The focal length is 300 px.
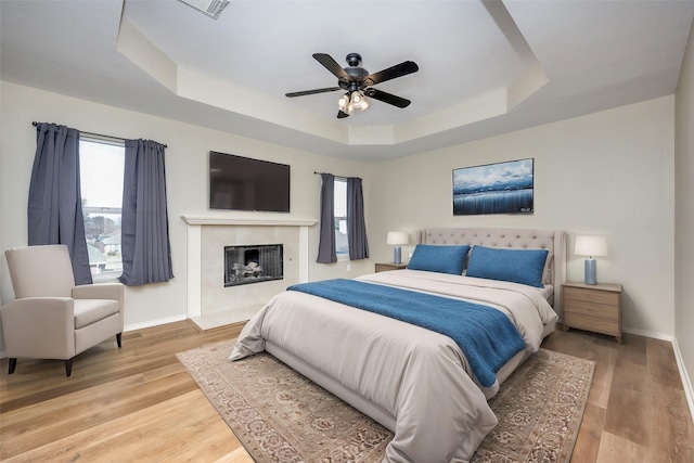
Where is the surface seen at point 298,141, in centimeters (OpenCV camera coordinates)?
(-73, -136, 452)

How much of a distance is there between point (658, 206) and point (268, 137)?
4642mm

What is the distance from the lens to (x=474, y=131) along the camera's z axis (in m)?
4.05

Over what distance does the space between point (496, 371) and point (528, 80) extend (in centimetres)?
280

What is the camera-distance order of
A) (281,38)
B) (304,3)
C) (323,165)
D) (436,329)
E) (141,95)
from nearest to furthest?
(436,329)
(304,3)
(281,38)
(141,95)
(323,165)

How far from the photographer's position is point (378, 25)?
237cm

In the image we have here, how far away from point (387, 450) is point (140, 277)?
3230 millimetres

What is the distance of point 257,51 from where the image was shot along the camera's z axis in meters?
2.73

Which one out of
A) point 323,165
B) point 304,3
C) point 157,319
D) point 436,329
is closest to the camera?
point 436,329

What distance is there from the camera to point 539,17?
1.92 m

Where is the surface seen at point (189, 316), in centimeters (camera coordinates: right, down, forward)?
(-203, 109, 386)

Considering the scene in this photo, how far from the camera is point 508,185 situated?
414cm

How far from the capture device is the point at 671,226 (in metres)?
3.01

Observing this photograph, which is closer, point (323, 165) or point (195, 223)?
point (195, 223)

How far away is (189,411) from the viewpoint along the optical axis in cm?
193

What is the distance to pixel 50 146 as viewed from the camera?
9.49ft

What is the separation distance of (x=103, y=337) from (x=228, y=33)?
2.85 meters

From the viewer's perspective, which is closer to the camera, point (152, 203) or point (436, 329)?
point (436, 329)

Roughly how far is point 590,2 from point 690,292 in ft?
6.78

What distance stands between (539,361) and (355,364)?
5.91ft

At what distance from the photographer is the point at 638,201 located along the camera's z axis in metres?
3.19

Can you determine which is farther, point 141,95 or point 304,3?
point 141,95

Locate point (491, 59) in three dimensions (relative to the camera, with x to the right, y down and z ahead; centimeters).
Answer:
(136, -162, 283)
